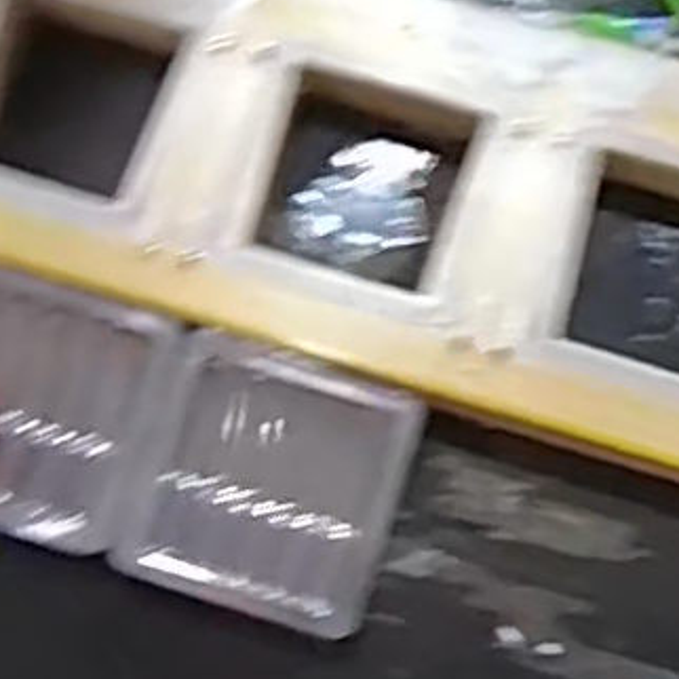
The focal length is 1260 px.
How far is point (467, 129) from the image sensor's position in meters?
0.547

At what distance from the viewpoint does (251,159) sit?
1.774 ft

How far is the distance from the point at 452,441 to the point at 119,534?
0.481ft

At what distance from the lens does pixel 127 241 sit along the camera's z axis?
1.745 ft

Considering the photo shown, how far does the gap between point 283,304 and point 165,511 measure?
0.322 ft

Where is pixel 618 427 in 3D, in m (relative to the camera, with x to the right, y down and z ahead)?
(0.114, 0.036, 0.513)

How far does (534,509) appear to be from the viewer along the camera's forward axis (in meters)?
0.544

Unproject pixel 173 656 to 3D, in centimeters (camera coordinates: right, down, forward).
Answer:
(-6.9, 13.2, 52.8)

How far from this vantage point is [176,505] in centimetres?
52.1

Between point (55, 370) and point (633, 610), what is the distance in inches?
10.43

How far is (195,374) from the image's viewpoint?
524 millimetres

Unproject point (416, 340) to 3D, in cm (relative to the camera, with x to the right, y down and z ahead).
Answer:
(3.2, 0.0, 52.1)

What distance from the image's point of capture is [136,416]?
52.6cm

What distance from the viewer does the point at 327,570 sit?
520mm

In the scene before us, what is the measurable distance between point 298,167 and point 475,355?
0.125m

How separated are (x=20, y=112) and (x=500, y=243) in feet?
0.758

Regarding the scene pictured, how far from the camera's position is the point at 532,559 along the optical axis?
1.768ft

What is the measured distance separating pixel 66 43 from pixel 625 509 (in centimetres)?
32.2
